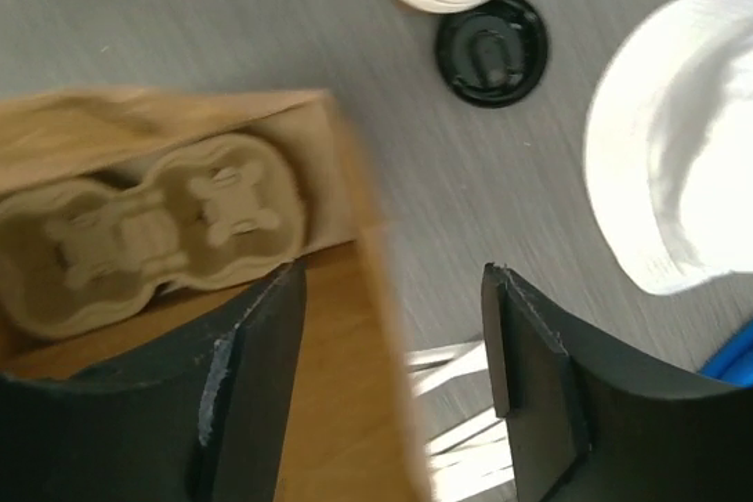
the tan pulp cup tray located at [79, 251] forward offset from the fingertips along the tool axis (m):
0.133
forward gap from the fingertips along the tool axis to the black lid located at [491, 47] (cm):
29.1
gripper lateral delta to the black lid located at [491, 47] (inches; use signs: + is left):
-2.7
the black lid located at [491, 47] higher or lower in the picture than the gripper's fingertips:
higher
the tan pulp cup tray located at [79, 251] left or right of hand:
left
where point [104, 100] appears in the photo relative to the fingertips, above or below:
above
